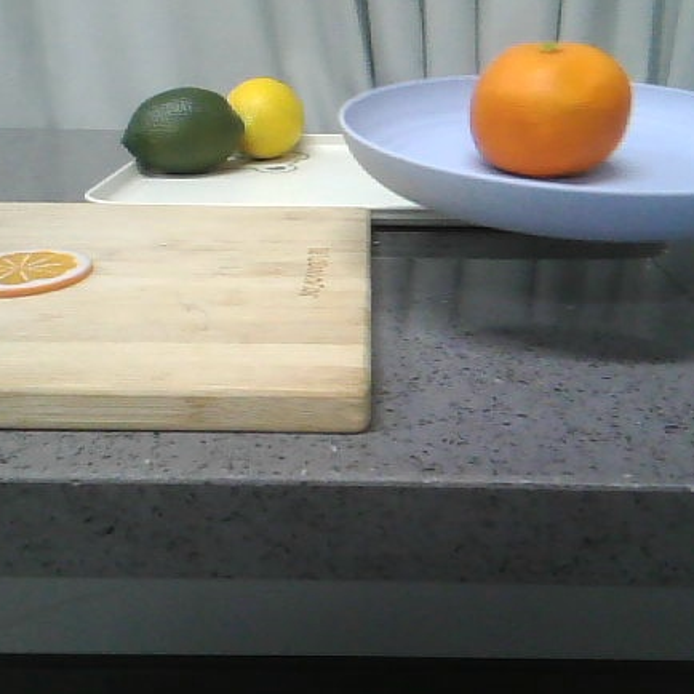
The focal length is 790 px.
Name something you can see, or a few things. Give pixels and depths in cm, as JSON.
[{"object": "yellow lemon", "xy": [272, 114], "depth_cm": 64.0}, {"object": "green lime", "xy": [186, 130], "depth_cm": 58.5}]
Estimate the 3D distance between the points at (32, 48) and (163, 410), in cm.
69.8
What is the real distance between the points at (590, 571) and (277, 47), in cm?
71.5
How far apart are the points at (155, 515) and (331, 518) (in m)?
0.055
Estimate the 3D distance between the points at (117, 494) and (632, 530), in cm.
16.2
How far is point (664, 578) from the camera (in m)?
0.254
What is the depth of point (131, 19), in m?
0.817
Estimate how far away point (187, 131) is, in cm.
58.5
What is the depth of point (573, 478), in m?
0.244
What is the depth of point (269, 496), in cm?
24.5
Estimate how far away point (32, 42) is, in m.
0.810
